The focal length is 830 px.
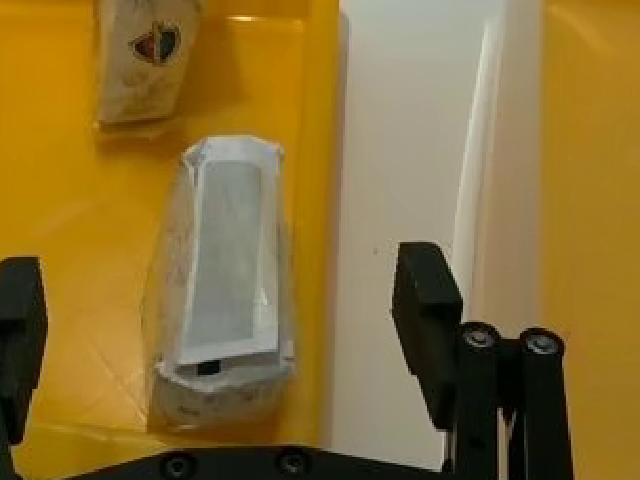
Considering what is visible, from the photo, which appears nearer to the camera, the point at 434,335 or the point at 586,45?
the point at 434,335

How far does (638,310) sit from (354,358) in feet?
0.350

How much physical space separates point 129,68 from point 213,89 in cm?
5.8

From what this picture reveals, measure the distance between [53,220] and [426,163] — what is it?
155mm

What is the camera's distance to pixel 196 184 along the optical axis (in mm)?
211

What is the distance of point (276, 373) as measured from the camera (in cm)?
18.9

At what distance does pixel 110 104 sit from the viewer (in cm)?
32.5

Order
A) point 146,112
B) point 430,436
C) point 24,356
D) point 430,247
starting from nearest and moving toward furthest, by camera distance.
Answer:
point 24,356 → point 430,247 → point 430,436 → point 146,112

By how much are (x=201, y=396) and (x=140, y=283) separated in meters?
0.129

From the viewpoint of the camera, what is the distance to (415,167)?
13.94 inches

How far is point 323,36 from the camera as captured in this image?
0.947 feet

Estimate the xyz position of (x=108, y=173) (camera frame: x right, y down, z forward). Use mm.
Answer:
(-87, -27, 333)

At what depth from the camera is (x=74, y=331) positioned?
0.299 m

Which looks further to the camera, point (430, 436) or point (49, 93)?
point (49, 93)

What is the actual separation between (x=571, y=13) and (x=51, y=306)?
0.880 feet

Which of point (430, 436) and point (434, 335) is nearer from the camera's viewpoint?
point (434, 335)

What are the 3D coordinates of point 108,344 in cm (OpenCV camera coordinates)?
(-7.7, 3.8, 29.8)

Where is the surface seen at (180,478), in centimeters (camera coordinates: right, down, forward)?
(-2.0, 3.4, 12.2)

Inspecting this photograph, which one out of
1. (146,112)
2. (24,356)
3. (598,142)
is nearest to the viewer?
(24,356)

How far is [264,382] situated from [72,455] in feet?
0.190

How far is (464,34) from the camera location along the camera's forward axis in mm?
395

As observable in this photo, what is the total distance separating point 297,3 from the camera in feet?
1.216

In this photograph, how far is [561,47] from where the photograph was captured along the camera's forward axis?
38.8 centimetres
